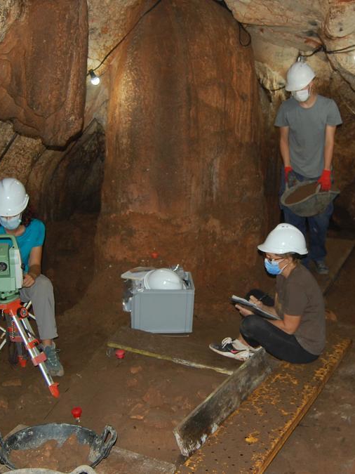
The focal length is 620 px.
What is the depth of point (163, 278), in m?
5.68
